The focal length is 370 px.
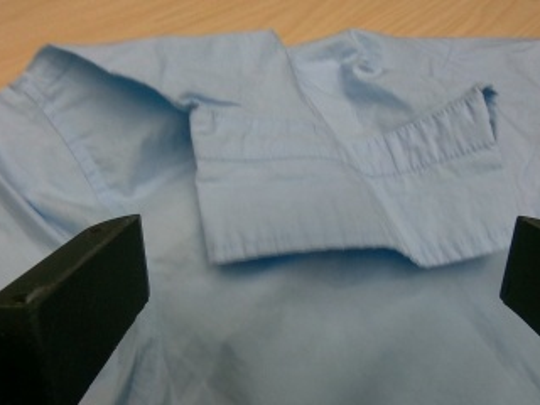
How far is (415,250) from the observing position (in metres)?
0.154

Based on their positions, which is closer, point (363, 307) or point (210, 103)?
point (363, 307)

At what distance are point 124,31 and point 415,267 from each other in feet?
0.833

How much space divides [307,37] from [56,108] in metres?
0.177

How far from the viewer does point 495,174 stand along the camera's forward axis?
172mm

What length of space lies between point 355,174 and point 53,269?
130mm

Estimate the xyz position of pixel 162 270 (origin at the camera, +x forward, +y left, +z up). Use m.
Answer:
(0.153, 0.044, -0.028)

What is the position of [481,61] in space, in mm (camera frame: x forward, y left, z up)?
(251, -151, 101)

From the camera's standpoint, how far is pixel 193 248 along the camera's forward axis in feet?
0.520

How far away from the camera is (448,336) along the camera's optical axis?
0.470 ft

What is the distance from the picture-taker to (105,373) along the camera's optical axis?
118 millimetres

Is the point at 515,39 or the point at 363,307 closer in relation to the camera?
the point at 363,307

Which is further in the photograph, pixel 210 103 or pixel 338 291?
pixel 210 103

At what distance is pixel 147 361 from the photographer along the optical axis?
13.2 centimetres

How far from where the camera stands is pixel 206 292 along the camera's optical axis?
0.491 ft

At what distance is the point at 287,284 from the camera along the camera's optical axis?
15.5 cm

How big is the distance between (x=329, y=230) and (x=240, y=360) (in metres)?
0.060

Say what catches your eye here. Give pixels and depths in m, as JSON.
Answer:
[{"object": "folded collar", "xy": [340, 210], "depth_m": 0.151}]
